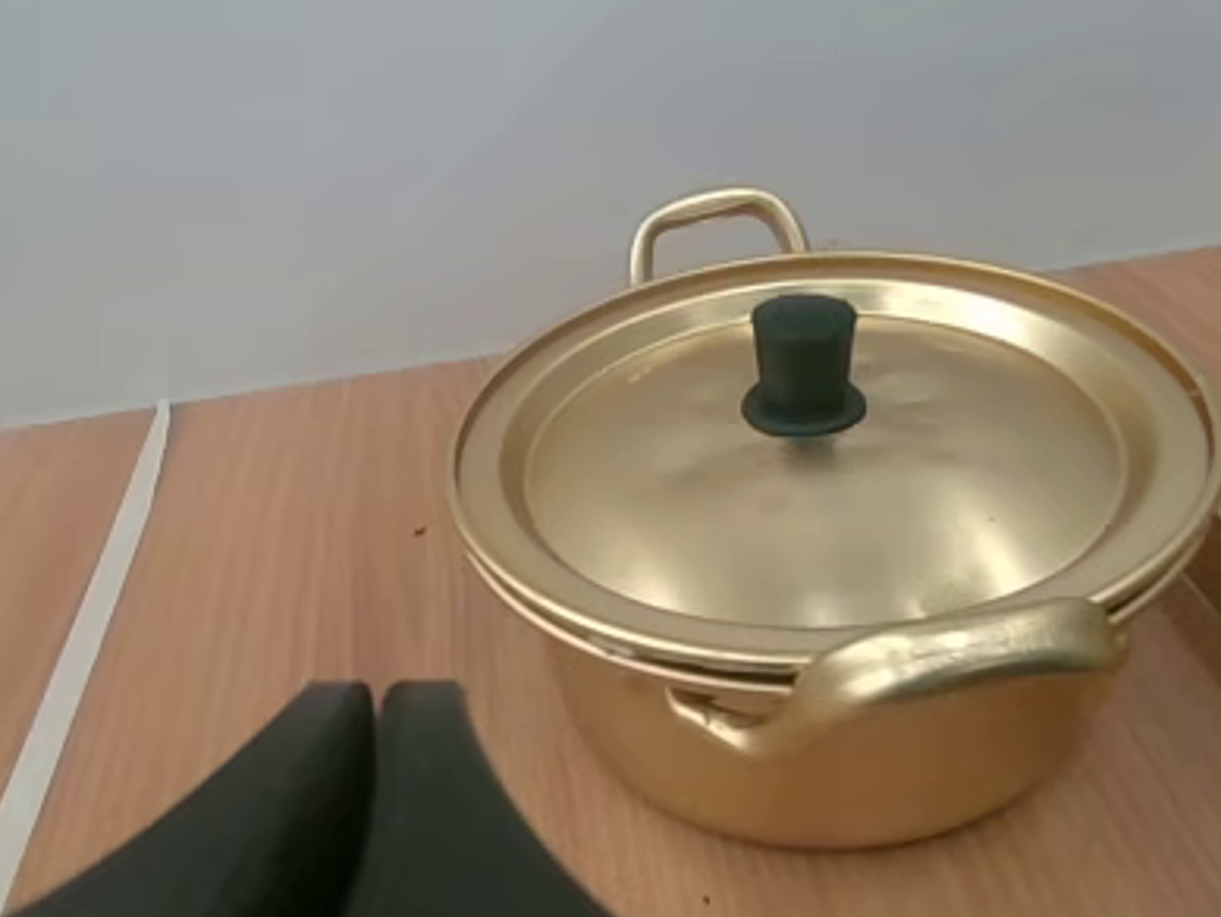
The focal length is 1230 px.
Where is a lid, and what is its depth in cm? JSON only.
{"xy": [679, 482], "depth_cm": 27.0}
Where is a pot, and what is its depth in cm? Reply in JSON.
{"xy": [833, 519], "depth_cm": 25.0}
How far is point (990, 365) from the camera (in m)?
0.297
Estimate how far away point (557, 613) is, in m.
0.242
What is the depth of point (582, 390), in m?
0.327
